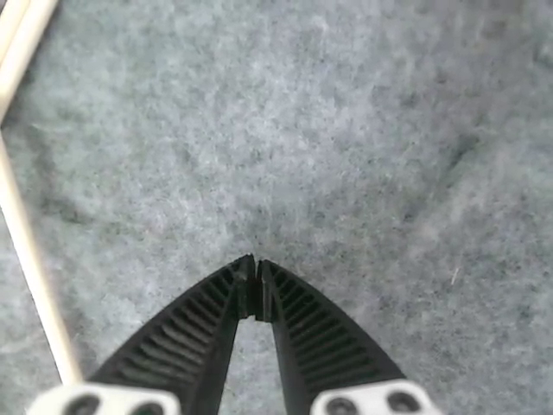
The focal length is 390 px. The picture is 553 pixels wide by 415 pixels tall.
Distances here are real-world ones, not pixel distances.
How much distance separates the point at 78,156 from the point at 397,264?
107mm

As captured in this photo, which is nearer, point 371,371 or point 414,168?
point 371,371

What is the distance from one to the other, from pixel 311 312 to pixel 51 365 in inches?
3.67

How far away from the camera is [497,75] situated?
121 mm

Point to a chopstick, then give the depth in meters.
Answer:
(34, 259), 0.118 meters

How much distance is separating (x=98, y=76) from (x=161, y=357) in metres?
0.09

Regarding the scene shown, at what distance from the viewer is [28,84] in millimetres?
120

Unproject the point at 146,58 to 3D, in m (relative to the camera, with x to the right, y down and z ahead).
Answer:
(-0.043, -0.046, 0.120)

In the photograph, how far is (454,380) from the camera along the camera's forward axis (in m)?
0.13

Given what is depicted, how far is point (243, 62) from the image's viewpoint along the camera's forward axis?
120mm

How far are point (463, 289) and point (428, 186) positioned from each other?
36mm

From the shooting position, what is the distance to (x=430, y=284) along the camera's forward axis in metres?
0.13

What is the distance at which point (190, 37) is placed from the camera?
11.9cm

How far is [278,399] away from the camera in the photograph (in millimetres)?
131

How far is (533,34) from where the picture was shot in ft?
0.39

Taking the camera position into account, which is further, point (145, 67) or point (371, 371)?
point (145, 67)

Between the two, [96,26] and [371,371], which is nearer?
[371,371]

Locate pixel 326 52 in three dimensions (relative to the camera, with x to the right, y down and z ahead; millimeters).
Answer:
(13, -48, 120)
